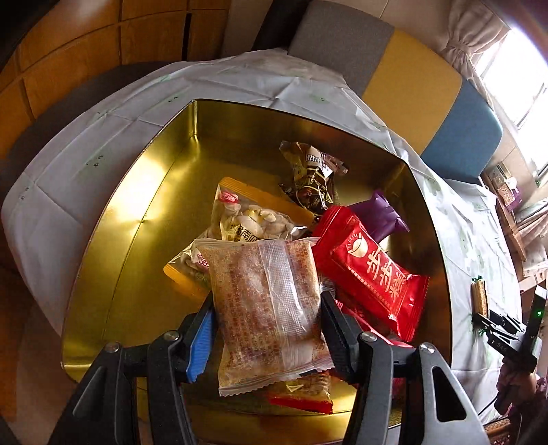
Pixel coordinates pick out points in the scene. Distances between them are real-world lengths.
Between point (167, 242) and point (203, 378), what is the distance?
10.8cm

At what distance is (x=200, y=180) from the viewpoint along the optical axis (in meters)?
0.194

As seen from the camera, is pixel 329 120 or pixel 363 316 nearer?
pixel 363 316

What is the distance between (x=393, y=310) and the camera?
129 mm

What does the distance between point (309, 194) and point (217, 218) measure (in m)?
0.074

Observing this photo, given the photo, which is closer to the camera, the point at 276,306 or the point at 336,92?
the point at 276,306

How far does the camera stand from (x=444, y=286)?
0.137m

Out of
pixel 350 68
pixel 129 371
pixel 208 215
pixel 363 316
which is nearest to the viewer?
pixel 129 371

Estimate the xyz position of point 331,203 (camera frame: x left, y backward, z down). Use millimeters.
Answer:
(-55, -179, -31)

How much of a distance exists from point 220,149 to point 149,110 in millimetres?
160

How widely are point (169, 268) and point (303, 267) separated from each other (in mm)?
90

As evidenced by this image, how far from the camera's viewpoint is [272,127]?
21.3cm

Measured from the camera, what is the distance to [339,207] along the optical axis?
16.2cm

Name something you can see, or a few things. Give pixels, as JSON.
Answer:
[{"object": "clear-wrapped brown cake", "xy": [267, 308]}]

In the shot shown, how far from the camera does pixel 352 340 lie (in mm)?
73

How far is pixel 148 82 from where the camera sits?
0.284 m

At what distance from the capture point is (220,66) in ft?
1.191

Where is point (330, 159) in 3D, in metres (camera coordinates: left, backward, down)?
(-0.069, -0.217, -0.089)
